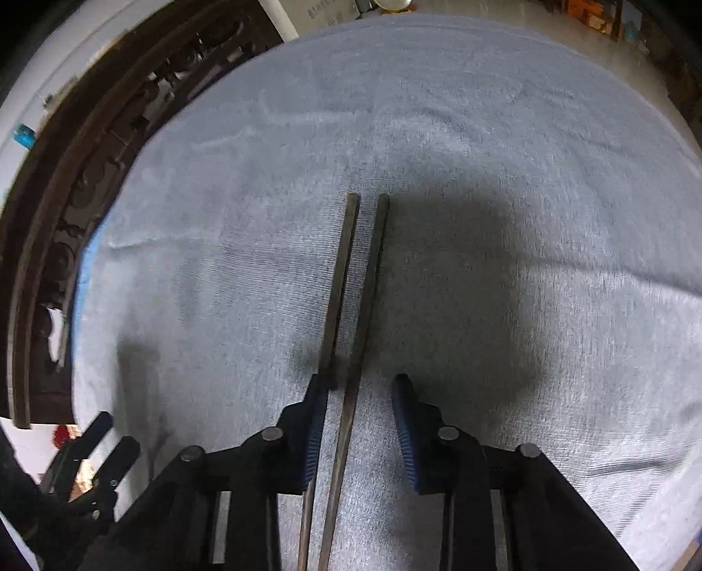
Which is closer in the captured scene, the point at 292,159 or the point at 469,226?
the point at 469,226

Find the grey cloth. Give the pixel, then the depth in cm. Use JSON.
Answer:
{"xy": [508, 129], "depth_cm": 15.8}

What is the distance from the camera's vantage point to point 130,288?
22.8cm

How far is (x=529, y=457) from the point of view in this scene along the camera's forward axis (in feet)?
0.205

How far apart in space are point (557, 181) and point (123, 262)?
0.431 meters

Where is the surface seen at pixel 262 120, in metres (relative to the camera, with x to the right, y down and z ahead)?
(-0.089, -0.168, 0.232)

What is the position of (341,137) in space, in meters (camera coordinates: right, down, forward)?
(-0.007, -0.116, 0.192)

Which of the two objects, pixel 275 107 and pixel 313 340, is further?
pixel 275 107

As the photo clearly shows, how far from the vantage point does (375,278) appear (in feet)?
0.496

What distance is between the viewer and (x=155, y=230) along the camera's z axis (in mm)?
238

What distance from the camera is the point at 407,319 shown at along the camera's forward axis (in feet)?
0.462

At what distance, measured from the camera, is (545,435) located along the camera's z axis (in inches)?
4.02

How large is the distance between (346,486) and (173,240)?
0.247m

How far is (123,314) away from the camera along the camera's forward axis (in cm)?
22.3

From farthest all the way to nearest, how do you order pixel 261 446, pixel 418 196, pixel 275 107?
pixel 275 107 > pixel 418 196 > pixel 261 446

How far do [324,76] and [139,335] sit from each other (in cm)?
32.2

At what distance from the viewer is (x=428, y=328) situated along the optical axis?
0.448 ft

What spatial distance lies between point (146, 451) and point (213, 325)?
0.161 meters
